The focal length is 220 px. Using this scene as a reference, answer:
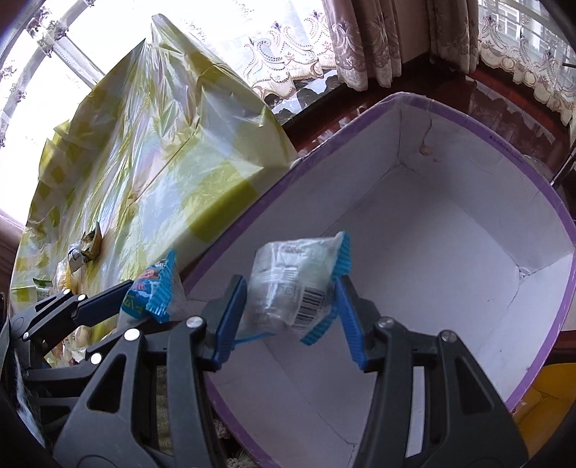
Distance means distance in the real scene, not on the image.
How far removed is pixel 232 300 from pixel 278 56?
41.06 inches

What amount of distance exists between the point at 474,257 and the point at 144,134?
0.494 metres

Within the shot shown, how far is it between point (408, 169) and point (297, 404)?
31.5 centimetres

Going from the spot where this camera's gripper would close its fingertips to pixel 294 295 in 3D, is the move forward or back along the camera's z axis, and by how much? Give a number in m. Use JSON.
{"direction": "back", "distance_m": 0.027}

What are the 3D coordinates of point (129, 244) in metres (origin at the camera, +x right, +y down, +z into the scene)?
(-0.174, 0.021, 0.192)

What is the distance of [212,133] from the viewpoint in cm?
19.0

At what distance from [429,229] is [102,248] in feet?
1.387

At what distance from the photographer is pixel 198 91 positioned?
18.1 centimetres

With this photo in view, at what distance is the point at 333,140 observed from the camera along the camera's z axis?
17.7 cm

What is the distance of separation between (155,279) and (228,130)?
0.430 feet

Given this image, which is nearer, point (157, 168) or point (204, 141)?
point (204, 141)

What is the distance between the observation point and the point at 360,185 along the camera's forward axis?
0.248 m

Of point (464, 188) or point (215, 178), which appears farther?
point (464, 188)

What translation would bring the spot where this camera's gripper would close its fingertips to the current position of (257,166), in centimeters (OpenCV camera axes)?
(-2.6, -7.9, 3.0)

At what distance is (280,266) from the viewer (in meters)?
0.108

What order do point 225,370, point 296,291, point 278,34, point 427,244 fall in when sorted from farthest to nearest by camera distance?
point 278,34 > point 427,244 > point 225,370 > point 296,291

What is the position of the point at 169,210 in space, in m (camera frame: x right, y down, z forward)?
(-0.111, -0.013, 0.181)

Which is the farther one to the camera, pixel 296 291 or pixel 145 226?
pixel 145 226

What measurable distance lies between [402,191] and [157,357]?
282mm

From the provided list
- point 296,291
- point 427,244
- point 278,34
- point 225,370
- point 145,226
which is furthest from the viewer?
point 278,34

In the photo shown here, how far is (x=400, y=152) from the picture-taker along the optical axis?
0.247m

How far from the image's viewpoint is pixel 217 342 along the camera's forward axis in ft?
0.227

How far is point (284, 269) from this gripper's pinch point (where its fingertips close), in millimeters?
27

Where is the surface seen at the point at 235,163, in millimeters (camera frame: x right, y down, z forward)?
(-44, -49, 169)

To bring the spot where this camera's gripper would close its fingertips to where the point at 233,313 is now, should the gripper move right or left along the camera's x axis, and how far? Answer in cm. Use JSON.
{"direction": "left", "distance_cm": 2.6}

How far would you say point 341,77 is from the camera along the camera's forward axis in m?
0.893

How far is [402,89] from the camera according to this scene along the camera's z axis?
0.964m
